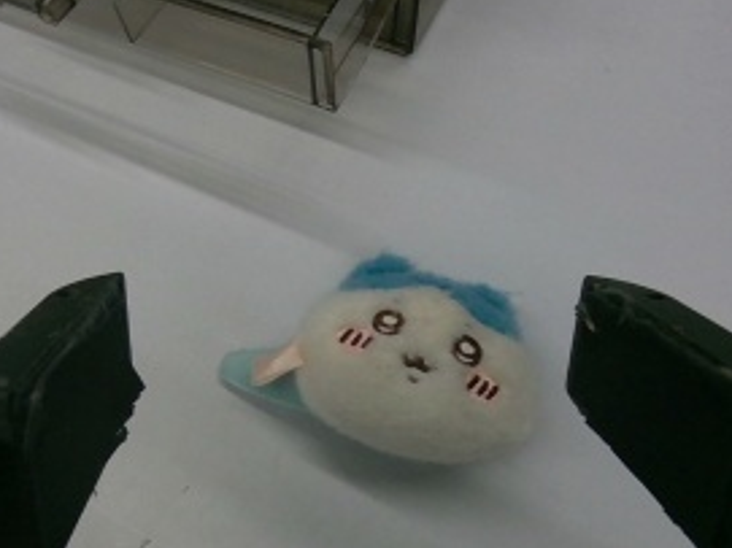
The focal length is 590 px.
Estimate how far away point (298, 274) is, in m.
0.199
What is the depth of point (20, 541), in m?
0.066
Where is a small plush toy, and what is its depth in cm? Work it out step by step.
Position in the image: (401, 365)
Edge pixels: (361, 441), (417, 272)
Size in the image = √((417 - 361)² + (441 - 272)²) = 178 px
Physical size ≈ 4.8 cm
Depth = focal length × physical size / size in the image = 590 × 4.8 / 178 = 15.9 cm
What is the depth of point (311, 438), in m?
0.174
